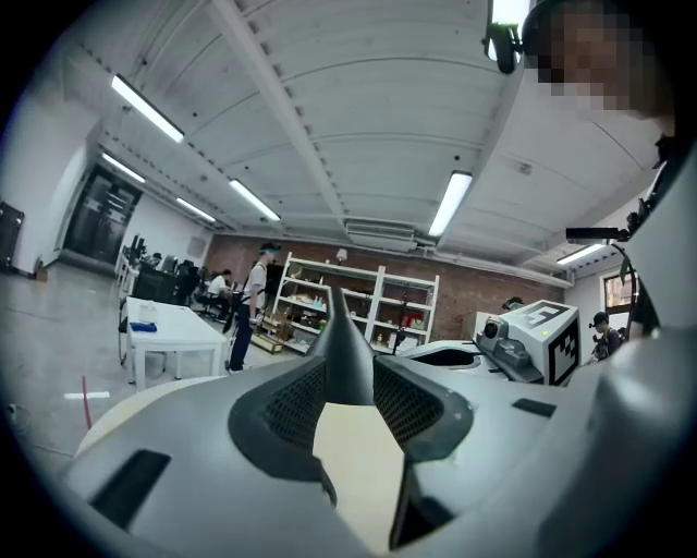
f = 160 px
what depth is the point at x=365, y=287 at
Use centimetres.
About 342.7 centimetres
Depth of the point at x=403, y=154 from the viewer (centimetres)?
About 150.7 centimetres
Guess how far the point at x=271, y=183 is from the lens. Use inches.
About 98.0 inches
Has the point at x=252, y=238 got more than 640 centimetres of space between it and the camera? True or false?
False
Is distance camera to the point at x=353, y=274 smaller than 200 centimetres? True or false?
False
